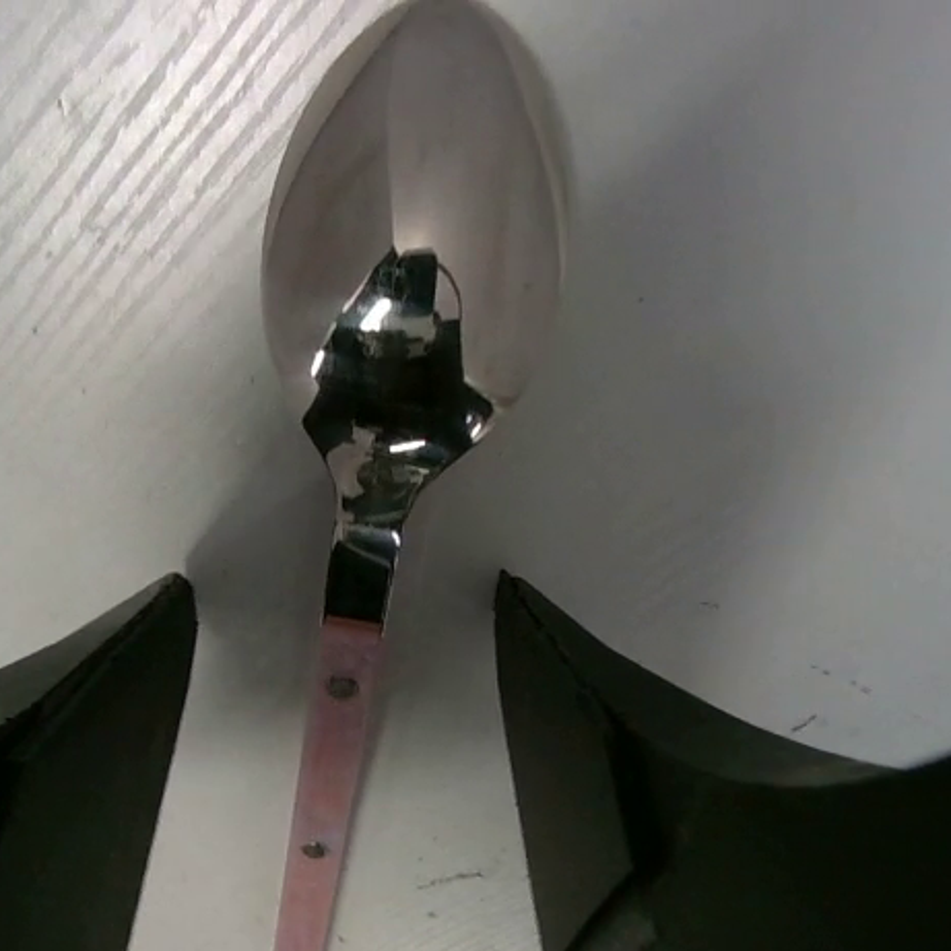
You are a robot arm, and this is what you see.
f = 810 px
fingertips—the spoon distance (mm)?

around 69 millimeters

